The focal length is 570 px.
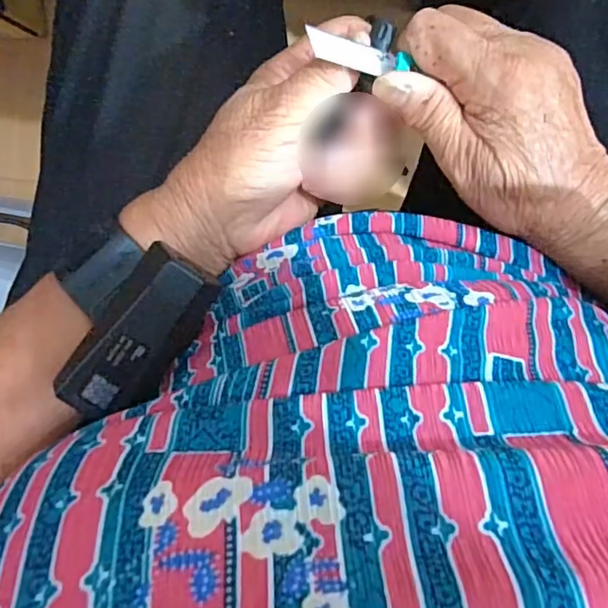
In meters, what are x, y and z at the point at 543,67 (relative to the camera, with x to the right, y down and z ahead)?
(0.101, -0.100, 0.227)

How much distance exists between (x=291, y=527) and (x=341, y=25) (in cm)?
21.6

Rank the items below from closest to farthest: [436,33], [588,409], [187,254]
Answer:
[588,409] → [436,33] → [187,254]

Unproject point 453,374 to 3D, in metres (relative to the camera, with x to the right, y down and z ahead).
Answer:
(0.050, 0.022, 0.198)

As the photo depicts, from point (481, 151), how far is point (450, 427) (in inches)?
4.79

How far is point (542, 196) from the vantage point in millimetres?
246

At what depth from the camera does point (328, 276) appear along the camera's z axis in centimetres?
25.2

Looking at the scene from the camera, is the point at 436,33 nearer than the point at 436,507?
No

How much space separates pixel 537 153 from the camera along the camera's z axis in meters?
0.236

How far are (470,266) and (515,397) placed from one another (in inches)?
3.30

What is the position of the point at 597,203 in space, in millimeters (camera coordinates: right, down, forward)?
(131, -46, 250)

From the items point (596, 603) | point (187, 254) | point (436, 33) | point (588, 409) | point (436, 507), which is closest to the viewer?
point (596, 603)

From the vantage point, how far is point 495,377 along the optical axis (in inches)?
7.90

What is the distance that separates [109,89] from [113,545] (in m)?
0.219

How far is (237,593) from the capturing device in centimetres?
14.0

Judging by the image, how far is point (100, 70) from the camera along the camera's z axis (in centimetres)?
28.2

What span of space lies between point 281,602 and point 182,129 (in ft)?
0.726

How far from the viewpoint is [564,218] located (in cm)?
25.2

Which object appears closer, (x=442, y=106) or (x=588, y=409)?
(x=588, y=409)

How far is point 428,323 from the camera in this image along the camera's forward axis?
0.206m

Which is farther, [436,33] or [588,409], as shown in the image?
[436,33]

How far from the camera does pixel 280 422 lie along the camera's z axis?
18.5cm

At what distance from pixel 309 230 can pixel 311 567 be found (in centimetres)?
16.2
